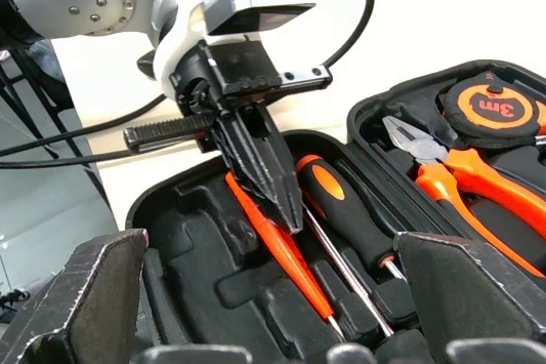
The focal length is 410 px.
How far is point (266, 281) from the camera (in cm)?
22.4
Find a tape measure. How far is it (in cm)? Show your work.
Position in the image: (494, 117)
Edges: (450, 90), (536, 143)
Size in pixels = sqrt((536 - 450)^2 + (143 - 90)^2) = 101 px
Physical size ≈ 6.3 cm
Distance = focal length * physical size / size in pixels = 410 * 6.3 / 101 = 25.6 cm
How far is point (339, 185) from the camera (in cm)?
23.3
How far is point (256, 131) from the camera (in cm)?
21.8
